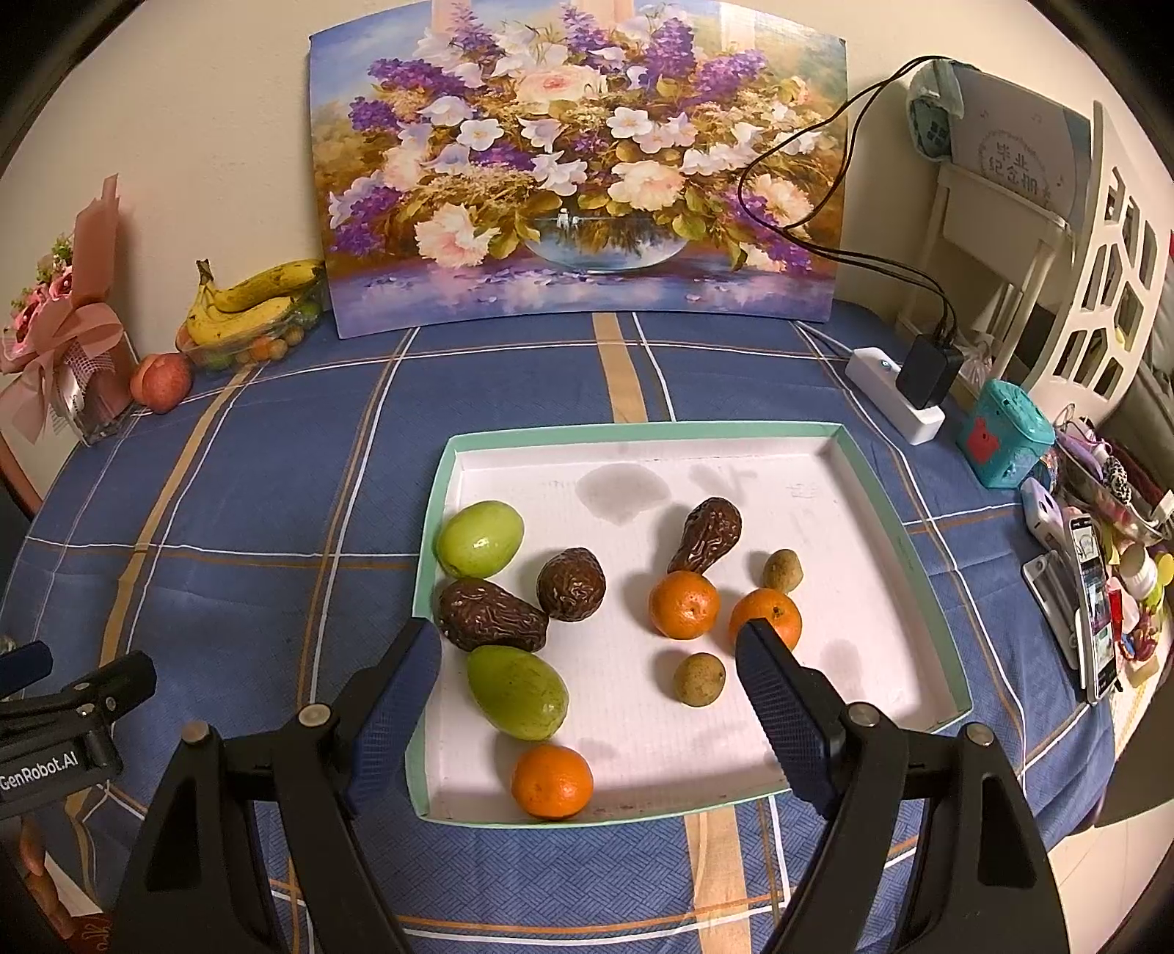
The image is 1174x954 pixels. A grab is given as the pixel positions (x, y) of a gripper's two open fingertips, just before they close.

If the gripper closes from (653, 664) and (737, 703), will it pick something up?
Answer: Yes

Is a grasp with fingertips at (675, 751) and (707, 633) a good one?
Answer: No

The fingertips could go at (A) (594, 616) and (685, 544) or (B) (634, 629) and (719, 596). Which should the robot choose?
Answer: B

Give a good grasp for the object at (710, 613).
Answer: [[606, 637], [739, 583]]

